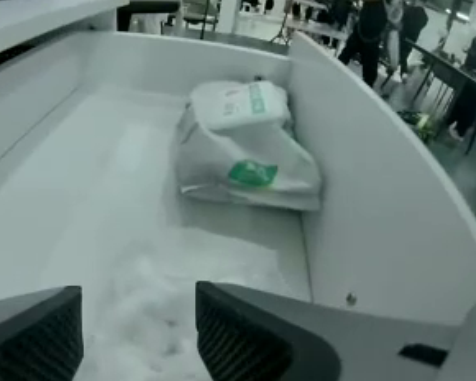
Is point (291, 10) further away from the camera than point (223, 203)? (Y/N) Y
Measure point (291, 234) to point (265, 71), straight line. about 203 millimeters
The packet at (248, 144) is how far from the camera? about 189 millimeters
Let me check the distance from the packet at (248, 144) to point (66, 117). about 203 millimeters
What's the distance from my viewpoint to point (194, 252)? about 164 millimeters
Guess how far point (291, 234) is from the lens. about 202 millimeters
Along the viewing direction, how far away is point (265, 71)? about 300 millimeters
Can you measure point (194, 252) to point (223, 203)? about 53 millimeters
